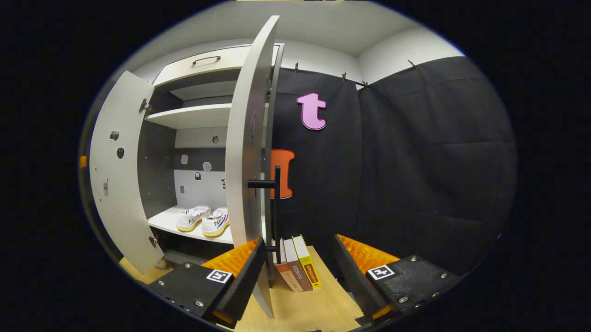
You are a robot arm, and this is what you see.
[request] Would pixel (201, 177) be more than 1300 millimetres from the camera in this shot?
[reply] No
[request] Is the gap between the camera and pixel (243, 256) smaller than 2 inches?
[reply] No
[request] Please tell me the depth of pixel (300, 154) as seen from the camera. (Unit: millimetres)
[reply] Estimated at 803 millimetres.
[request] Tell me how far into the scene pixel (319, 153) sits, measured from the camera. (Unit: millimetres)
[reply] Pixel (319, 153) sits about 816 millimetres away.
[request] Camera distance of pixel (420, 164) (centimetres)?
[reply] It's 51.9 centimetres away.
